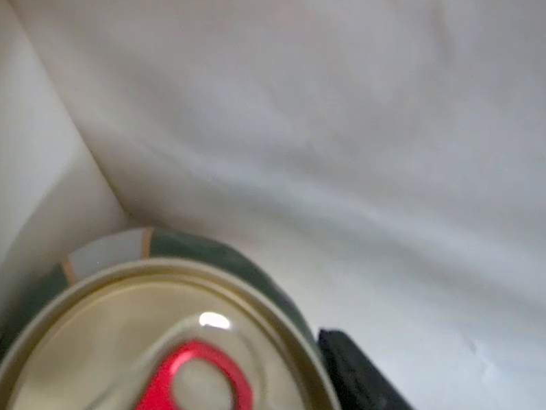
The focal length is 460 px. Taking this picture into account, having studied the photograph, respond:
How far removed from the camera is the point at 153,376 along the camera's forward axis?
0.274 feet

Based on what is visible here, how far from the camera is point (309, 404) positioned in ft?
0.299

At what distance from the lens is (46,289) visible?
0.084 m

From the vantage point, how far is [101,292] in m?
0.082

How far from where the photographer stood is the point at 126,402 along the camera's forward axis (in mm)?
82
